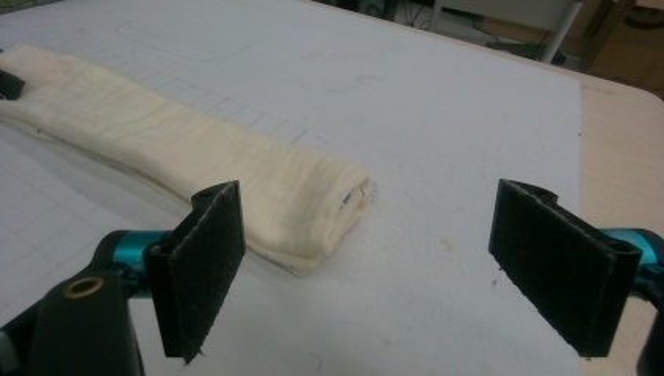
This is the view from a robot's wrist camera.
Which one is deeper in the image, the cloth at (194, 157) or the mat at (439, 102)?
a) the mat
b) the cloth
a)
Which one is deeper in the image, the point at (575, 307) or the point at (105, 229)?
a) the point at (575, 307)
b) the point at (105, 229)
b)
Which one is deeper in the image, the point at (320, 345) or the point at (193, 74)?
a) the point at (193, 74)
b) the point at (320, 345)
a)
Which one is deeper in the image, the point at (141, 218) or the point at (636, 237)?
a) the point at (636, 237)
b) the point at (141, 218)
b)
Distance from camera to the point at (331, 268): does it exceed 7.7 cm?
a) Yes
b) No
a)
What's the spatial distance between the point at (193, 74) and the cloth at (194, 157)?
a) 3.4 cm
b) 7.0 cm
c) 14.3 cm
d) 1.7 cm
c)
